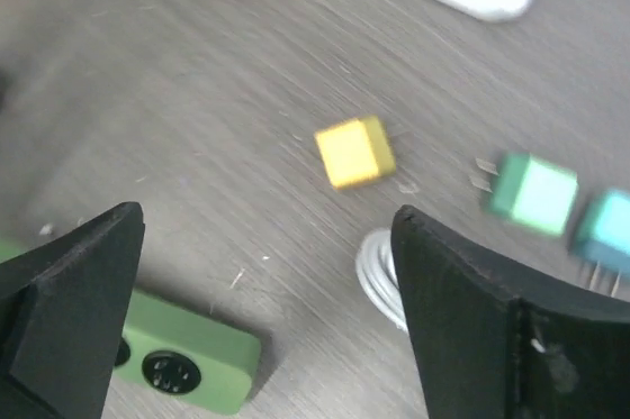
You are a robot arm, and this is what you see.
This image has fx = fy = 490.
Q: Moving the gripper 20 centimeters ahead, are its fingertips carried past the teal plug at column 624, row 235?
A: yep
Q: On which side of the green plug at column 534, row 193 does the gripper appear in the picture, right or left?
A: left
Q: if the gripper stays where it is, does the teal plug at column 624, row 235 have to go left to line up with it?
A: yep
